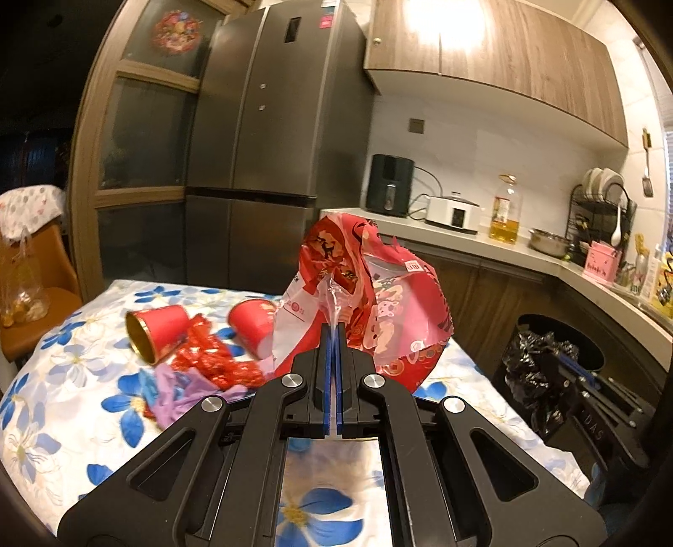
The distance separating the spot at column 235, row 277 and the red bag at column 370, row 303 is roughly 41.1 inches.
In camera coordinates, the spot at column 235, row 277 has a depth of 42.1 inches.
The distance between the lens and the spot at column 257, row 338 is 12.2 inches.
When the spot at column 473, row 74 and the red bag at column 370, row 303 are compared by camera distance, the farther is the spot at column 473, row 74.
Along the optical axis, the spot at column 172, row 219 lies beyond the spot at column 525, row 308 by 13.3 inches.
